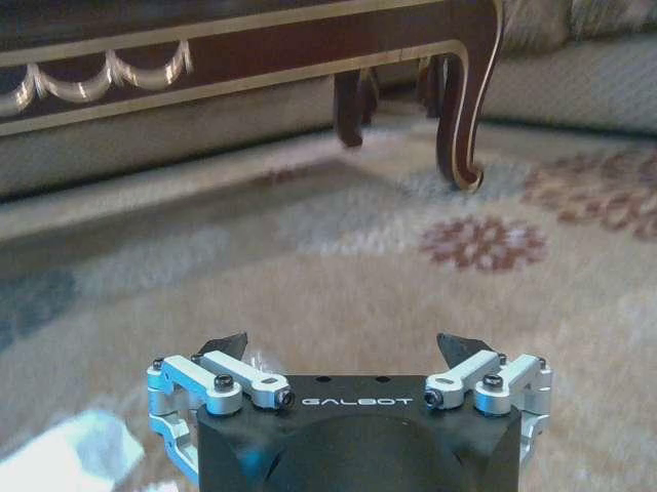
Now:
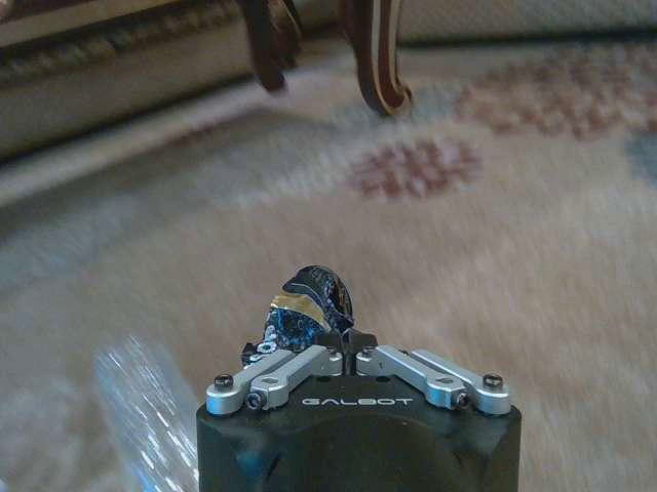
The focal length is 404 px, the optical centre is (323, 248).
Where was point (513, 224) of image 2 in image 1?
[572, 311]
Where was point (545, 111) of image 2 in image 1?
[611, 207]
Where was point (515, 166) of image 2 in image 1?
[578, 256]
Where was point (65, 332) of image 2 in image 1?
[172, 339]
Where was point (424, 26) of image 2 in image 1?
[499, 106]
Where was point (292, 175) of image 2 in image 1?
[368, 232]
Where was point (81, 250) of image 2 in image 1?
[181, 270]
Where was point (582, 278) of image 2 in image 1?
[632, 369]
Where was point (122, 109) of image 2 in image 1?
[213, 144]
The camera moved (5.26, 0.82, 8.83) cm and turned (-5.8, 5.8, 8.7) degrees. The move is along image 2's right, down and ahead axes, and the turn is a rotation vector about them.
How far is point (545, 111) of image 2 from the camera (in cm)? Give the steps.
In image 1: (611, 207)
Lens distortion: small
With the camera's turn undone = (611, 207) rotated by (5.8, -5.8, -8.7) degrees = (546, 131)
Disparity in y = 131 - 111 = 20 px
Pixels from centre = 131 - 248 = -117 px
Depth = (focal length · move down - pixels from centre · move ahead) / disparity = (404 · 0.82 - (-117) · 8.83) / 20 = (331.28 - (-1033.11)) / 20 = 1364.39 / 20 = 68.2 cm
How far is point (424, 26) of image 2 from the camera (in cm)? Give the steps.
In image 1: (499, 106)
Lens distortion: small
With the camera's turn undone = (499, 106) rotated by (5.8, -5.8, -8.7) degrees = (433, 42)
Disparity in y = 42 - 26 = 16 px
Pixels from centre = 42 - 248 = -206 px
Depth = (focal length · move down - pixels from centre · move ahead) / disparity = (404 · 0.82 - (-206) · 8.83) / 16 = (331.28 - (-1818.98)) / 16 = 2150.26 / 16 = 134.4 cm
